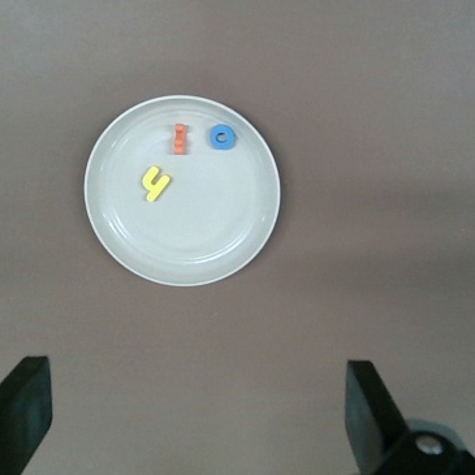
**Question:** How wide does the beige plate @ (207, 245) measure?
1: 100 millimetres
2: 401 millimetres
3: 200 millimetres
**Answer:** 3

